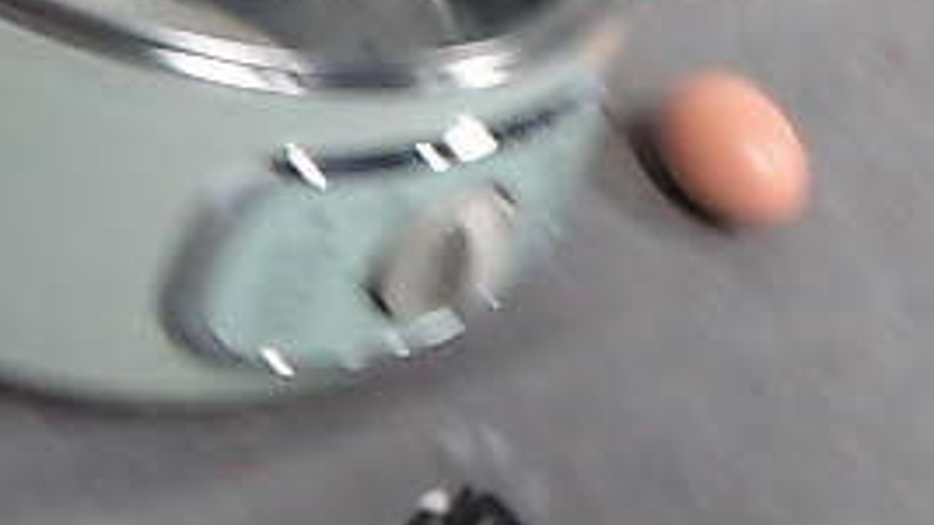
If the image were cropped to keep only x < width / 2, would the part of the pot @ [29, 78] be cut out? no
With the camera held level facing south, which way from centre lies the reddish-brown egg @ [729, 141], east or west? west
